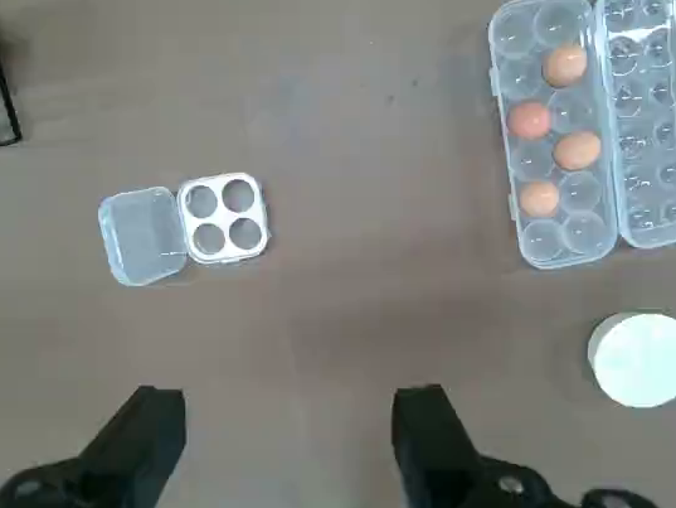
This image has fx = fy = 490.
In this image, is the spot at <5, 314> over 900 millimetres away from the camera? No.
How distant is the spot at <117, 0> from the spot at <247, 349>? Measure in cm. They're about 46.3 centimetres apart.
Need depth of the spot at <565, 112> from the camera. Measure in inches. Roughly 21.9 inches from the viewpoint.
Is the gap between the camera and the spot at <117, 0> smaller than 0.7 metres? Yes.
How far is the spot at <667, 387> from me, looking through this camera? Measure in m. Roughly 0.591 metres.
